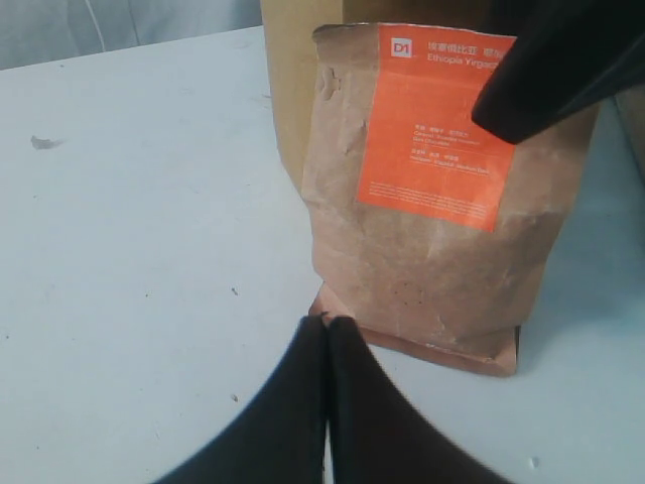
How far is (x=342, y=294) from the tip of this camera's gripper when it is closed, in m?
0.178

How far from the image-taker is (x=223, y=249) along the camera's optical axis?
0.382m

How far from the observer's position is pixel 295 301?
0.338 meters

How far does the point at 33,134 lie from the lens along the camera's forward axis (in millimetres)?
525

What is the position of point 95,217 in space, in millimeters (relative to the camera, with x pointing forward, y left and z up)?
(419, 189, 2)

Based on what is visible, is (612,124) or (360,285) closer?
(360,285)

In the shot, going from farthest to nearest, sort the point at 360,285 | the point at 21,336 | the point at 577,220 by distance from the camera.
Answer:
the point at 577,220 → the point at 21,336 → the point at 360,285

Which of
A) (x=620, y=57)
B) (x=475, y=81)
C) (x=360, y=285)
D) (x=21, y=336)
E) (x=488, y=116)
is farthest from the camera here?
(x=21, y=336)

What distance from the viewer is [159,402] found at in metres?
0.280

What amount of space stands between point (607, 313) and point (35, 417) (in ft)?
1.143

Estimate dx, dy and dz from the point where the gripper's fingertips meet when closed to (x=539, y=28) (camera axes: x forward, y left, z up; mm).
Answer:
(49, -72, 96)

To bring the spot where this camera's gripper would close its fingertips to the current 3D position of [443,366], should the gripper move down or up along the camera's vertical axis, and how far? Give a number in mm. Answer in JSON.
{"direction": "down", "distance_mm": 54}

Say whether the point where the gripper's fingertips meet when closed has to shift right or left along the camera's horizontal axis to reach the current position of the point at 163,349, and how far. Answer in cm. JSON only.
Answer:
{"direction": "left", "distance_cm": 9.9}

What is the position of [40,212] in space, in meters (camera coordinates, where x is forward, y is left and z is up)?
(0.425, 0.237, 0.006)

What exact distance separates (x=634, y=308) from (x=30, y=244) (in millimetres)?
438

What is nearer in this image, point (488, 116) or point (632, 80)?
point (632, 80)

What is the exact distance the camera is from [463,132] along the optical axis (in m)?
0.239

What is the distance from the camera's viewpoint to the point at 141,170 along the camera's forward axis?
18.50 inches

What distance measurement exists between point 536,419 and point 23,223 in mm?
402

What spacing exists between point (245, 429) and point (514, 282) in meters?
0.209

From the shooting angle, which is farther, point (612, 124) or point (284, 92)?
point (612, 124)

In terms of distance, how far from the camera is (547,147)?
0.229m

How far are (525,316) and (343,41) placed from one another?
17.2 cm

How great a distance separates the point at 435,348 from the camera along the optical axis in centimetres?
28.9

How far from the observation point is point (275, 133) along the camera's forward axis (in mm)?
516

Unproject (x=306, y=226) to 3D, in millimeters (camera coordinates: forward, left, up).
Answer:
(402, 11, -5)

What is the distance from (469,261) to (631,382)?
0.426 ft
